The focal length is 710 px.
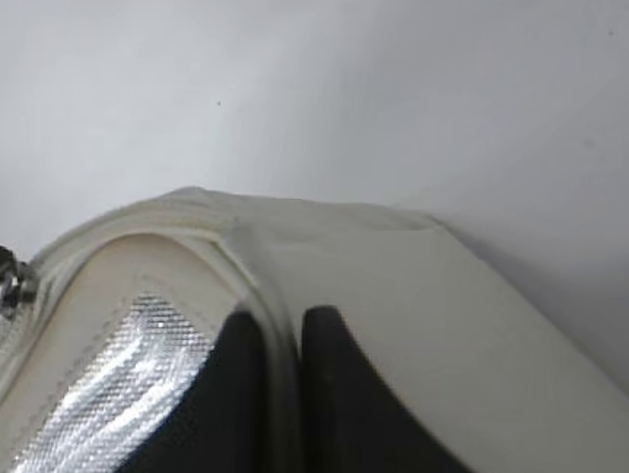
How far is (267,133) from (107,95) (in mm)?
84

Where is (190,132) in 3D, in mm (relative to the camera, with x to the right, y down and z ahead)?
(-49, -41, 277)

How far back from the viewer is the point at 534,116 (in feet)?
0.70

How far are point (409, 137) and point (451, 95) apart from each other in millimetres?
19

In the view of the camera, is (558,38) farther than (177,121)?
No

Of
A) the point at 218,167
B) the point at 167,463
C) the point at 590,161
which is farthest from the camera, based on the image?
the point at 218,167

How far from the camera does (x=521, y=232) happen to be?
21.6cm

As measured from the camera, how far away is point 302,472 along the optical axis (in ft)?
0.33

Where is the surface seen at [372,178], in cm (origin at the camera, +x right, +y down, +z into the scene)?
(2.0, -1.9, 24.0)

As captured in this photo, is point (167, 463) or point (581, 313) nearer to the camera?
point (167, 463)

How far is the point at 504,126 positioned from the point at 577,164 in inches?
0.95

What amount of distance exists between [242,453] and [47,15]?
0.960 ft

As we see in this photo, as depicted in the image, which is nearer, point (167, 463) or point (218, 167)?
point (167, 463)

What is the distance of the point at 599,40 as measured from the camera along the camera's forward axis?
0.20m

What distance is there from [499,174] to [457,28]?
0.05m

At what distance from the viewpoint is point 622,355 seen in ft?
0.67

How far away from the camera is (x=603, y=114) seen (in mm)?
205

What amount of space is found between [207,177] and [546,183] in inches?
4.88

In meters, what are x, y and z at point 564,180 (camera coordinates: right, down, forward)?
(0.072, -0.016, 0.210)

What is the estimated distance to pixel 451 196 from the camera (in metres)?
0.23

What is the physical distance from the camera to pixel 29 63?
32.4 centimetres

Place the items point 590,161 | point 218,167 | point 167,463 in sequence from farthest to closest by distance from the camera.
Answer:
point 218,167, point 590,161, point 167,463

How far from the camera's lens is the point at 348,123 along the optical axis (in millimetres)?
245
